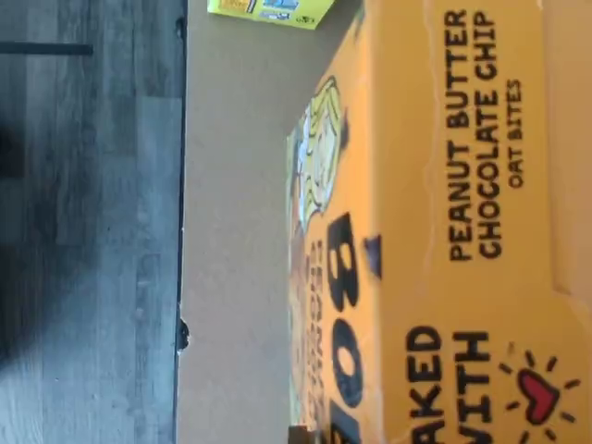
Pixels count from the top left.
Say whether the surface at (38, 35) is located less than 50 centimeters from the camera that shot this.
No.
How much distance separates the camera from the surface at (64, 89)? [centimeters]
92.4 centimeters.
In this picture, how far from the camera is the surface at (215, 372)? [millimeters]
244 millimeters.
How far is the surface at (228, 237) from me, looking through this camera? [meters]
0.246 meters.
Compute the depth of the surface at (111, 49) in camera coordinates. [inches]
37.0 inches.
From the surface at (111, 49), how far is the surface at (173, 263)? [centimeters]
37.2 centimeters.
